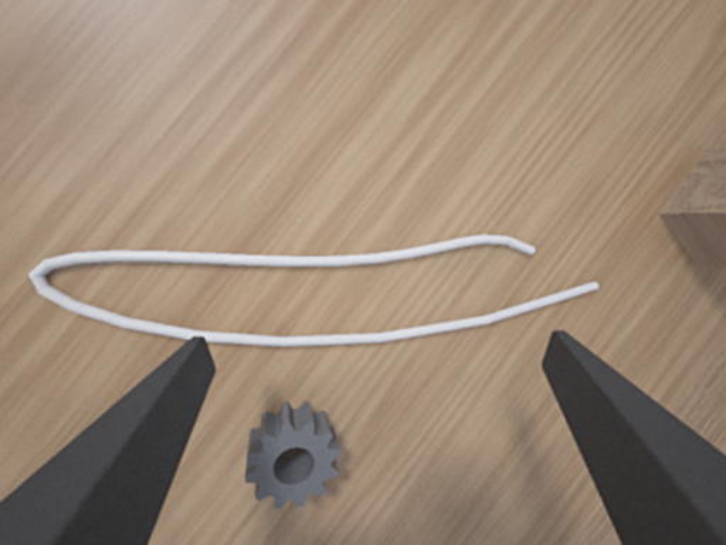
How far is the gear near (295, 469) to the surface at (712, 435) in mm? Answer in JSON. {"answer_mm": 1804}
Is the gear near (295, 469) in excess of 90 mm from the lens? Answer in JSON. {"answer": true}
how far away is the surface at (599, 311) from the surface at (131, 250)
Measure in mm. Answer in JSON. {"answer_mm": 227}
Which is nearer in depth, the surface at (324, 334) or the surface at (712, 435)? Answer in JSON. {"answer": "surface at (324, 334)"}
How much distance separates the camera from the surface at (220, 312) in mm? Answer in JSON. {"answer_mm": 147}
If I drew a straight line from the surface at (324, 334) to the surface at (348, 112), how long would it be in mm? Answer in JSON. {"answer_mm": 95}
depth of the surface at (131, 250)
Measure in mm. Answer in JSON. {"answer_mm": 136}
